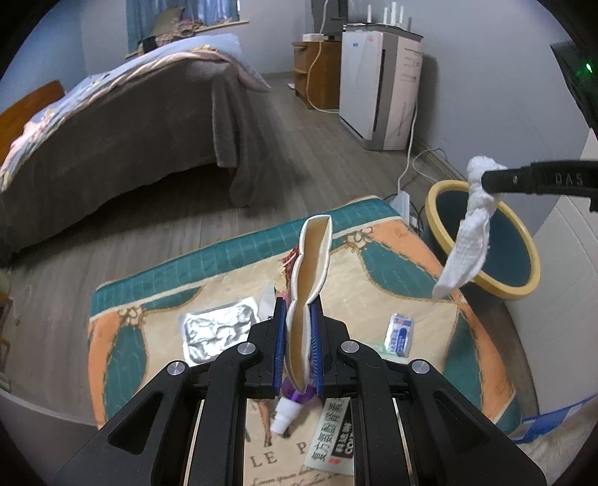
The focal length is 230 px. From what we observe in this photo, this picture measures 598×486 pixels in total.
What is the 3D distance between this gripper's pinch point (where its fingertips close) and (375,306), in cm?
15.2

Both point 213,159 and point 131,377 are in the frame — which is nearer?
point 131,377

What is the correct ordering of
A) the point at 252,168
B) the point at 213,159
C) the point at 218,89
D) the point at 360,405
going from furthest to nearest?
the point at 252,168
the point at 213,159
the point at 218,89
the point at 360,405

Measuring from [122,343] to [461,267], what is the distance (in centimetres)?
37.5

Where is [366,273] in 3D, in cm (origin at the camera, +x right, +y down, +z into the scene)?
(8.3, 3.2, 27.7)

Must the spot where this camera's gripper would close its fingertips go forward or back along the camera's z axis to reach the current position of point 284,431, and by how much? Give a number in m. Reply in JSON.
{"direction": "forward", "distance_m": 0.039}

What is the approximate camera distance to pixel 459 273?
0.473 ft

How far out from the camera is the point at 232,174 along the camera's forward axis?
67.3 cm

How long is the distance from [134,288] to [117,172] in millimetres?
560

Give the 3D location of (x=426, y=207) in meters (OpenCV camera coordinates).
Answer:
(0.197, -0.061, 0.316)

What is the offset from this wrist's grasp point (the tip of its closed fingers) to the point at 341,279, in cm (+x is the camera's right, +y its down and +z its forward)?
(5.1, 0.4, 14.4)

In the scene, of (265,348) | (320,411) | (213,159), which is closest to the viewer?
(265,348)

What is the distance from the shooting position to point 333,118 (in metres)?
1.24

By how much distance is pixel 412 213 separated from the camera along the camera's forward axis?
2.166 feet

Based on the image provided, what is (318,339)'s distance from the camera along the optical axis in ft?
0.28

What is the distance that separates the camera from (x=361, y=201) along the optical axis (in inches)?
14.07

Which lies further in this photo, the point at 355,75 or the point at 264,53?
the point at 264,53

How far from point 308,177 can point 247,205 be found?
0.25 meters

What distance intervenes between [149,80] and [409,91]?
3.161ft

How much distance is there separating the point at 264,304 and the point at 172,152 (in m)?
0.57

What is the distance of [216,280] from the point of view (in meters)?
0.27

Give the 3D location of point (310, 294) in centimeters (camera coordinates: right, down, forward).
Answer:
(0.5, 2.3, 11.1)

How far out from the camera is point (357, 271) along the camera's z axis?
10.99 inches

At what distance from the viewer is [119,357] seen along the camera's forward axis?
0.20m

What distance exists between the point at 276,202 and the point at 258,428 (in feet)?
2.11

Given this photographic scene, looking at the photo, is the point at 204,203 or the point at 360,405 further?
the point at 204,203

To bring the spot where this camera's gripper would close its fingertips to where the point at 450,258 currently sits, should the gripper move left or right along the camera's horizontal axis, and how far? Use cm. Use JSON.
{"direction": "right", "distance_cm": 11.6}
